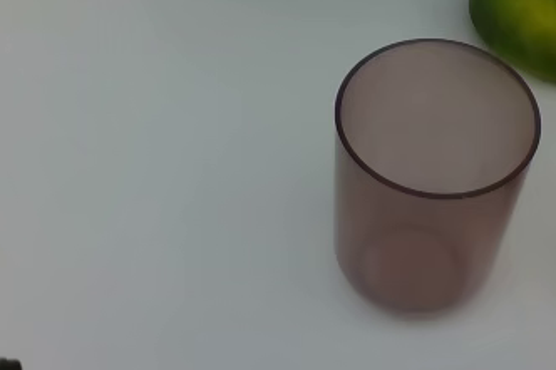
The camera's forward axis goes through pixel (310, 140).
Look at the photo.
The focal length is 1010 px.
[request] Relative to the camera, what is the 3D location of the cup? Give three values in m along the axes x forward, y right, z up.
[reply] 0.360, 0.045, 0.007
